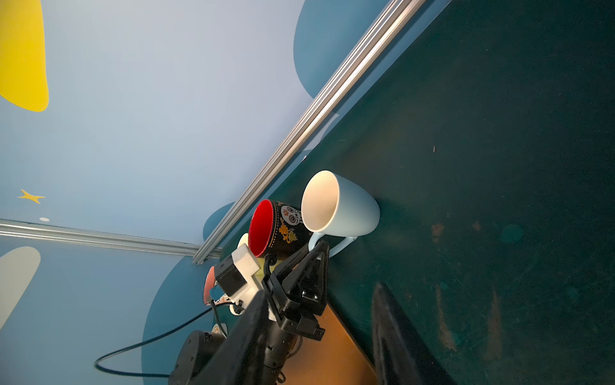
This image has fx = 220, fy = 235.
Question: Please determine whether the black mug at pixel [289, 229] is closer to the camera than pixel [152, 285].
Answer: yes

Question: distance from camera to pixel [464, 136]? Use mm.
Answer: about 272 millimeters

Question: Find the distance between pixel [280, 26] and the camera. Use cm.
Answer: about 36.1 centimeters

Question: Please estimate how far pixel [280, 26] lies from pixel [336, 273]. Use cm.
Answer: about 40.3 centimeters

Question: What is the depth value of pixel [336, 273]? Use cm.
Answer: about 37.5 centimeters

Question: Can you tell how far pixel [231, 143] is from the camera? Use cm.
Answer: about 52.6 centimeters

